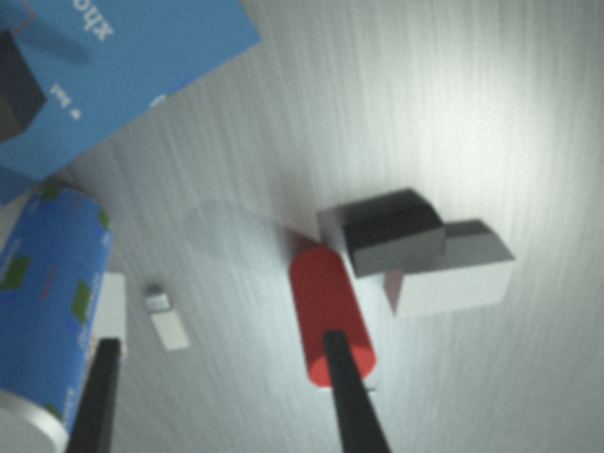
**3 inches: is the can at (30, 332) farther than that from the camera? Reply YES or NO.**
YES

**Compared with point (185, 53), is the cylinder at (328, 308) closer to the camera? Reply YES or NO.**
NO

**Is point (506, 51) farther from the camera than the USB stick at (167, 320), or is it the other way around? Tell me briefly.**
the USB stick at (167, 320)

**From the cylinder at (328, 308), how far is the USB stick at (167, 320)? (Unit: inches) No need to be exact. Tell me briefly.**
4 inches or so.

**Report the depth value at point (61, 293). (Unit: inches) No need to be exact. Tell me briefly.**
Roughly 7 inches.

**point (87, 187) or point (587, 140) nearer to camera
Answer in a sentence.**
It looks like point (87, 187) is nearer.

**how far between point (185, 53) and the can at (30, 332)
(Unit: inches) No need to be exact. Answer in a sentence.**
I'd say 5 inches.

